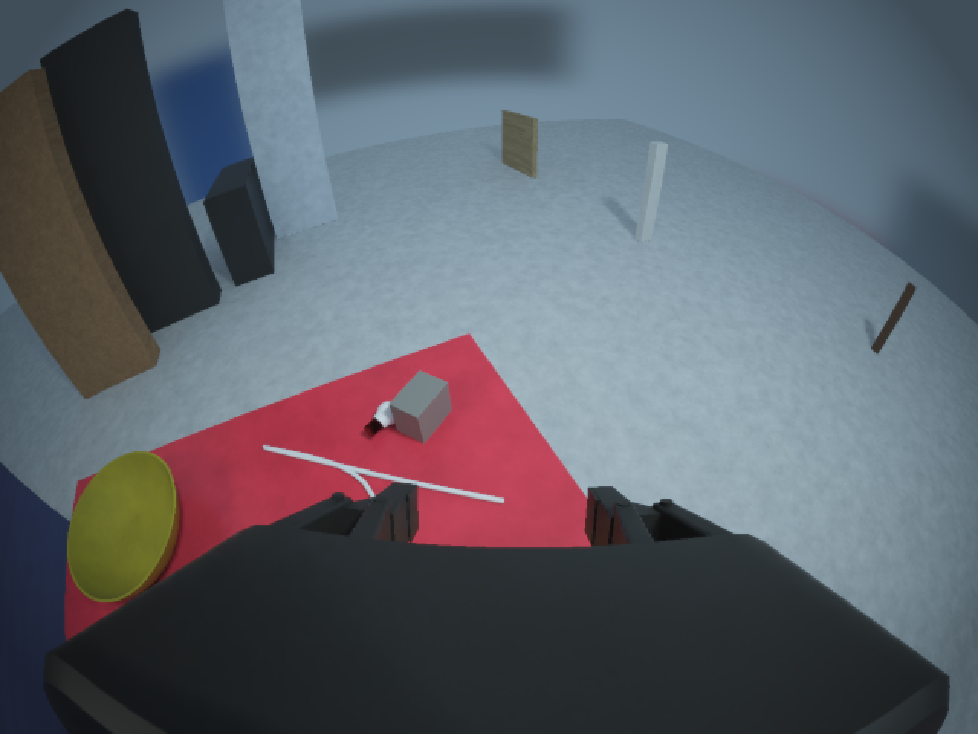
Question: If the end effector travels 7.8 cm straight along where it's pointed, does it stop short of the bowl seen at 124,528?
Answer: Yep.

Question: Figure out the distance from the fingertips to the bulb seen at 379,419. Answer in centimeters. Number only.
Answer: 25.2

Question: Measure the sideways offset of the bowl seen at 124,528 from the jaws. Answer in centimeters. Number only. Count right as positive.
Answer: -40.2

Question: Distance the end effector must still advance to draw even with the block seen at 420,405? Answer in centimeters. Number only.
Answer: 20.5

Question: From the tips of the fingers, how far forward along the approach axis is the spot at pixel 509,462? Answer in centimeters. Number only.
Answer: 21.1

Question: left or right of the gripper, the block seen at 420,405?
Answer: left

